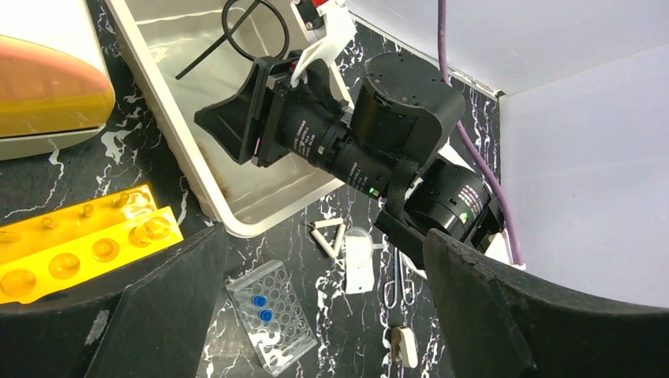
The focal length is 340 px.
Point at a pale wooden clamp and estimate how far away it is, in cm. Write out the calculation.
Pixel: (405, 347)
Endpoints: (391, 348), (417, 346)
Apparent size = sqrt((417 - 391)^2 + (348 - 346)^2) = 26 px
Physical size: about 4.6 cm
Depth = focal length * physical size / apparent size = 340 * 4.6 / 26 = 60.2 cm
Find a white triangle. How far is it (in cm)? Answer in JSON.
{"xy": [330, 236], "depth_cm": 56.1}
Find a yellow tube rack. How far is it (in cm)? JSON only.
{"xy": [79, 253], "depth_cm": 29.9}
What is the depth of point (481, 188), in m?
0.27
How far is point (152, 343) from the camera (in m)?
0.09
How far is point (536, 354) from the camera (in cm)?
6.9
